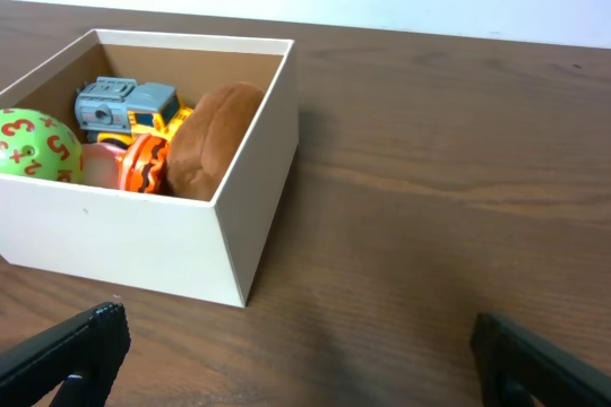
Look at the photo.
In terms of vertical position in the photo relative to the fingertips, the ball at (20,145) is further up.
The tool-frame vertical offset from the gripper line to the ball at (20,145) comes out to 1.2 centimeters up.
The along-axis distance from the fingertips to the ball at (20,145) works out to 13.7 centimeters.
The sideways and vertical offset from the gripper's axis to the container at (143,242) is 8.8 centimeters left and 3.6 centimeters down.
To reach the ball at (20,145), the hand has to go left.
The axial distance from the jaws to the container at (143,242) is 10.7 centimeters.
